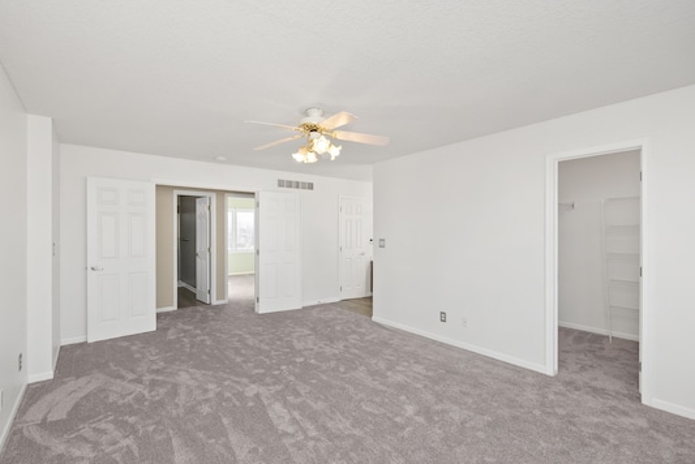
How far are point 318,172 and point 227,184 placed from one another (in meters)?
1.63

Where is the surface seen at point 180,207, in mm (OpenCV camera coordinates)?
(-4025, -574, 8241)

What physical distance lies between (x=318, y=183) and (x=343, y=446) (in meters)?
5.01

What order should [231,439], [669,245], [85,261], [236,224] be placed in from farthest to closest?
[236,224] > [85,261] > [669,245] > [231,439]

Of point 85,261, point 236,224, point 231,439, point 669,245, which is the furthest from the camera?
point 236,224

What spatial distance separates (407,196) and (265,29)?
3.40 meters

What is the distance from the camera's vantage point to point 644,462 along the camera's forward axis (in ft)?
7.04

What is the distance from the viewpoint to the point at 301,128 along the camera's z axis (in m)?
2.86

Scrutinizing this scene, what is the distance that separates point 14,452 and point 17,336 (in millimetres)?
995

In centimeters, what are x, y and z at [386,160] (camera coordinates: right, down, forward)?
(57, -106, 528)

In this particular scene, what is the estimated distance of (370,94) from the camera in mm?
2821

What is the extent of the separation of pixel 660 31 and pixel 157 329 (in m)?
5.84

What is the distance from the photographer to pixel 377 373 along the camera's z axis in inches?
134

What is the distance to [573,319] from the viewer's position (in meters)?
5.14

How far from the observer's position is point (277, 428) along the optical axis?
94.8 inches

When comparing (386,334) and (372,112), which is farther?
(386,334)

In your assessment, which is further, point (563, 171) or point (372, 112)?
point (563, 171)

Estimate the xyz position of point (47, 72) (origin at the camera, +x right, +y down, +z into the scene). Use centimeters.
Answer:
(-211, -112, 240)

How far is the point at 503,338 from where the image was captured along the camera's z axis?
387 centimetres

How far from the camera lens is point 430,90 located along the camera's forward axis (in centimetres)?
278

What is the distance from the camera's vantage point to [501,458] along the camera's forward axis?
7.03ft

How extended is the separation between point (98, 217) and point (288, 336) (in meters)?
2.90

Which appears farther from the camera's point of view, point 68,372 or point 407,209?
point 407,209
